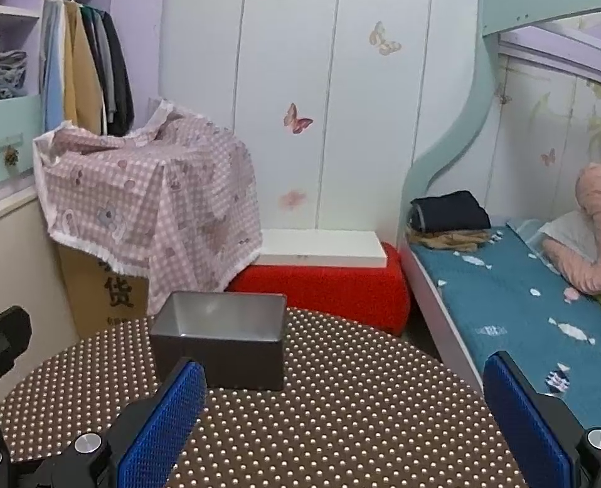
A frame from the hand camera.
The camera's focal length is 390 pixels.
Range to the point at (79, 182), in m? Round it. That's 0.99 m.
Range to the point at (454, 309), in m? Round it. That's 1.12 m.
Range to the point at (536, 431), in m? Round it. That's 0.07 m.
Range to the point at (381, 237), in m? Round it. That's 1.84 m.
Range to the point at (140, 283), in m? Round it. That's 1.11 m.
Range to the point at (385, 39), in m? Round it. That's 1.50 m.
